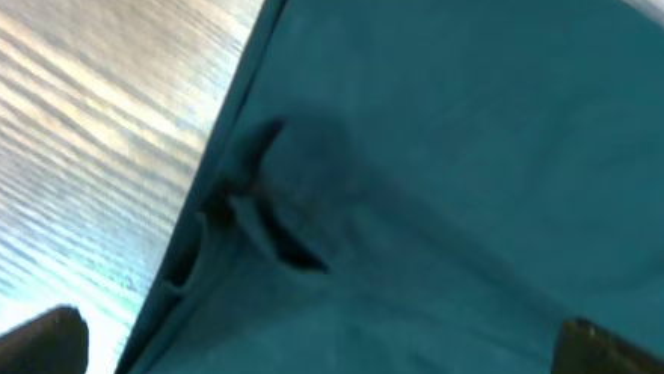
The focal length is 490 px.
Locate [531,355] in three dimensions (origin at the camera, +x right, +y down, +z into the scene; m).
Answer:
(0.096, 0.081, 0.241)

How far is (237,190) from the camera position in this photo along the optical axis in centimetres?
19.8

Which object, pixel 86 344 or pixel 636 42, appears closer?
pixel 86 344

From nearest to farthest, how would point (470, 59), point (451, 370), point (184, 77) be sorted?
point (184, 77), point (470, 59), point (451, 370)

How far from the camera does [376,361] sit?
22.5 centimetres

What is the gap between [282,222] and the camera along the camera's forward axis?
20.4 cm

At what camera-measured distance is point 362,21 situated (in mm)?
195

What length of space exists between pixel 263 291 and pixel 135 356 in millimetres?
58

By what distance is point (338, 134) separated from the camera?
0.661 ft

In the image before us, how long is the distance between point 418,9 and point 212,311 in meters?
0.151

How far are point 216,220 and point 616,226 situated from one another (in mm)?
188

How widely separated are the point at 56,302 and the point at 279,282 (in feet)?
0.287

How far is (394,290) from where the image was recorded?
0.220m

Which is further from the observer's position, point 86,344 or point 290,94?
point 290,94

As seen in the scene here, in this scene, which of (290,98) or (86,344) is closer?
(86,344)

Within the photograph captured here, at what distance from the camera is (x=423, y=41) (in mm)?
202

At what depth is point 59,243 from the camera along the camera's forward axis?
187 millimetres

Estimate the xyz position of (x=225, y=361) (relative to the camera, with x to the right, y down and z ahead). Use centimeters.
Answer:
(-4.5, 7.3, 21.0)

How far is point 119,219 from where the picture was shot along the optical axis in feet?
0.623

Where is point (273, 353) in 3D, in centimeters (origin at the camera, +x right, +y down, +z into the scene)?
(-2.5, 7.1, 21.4)

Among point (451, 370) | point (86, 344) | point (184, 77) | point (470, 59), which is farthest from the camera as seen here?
point (451, 370)

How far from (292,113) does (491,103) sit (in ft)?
0.287

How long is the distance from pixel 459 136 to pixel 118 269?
151 millimetres
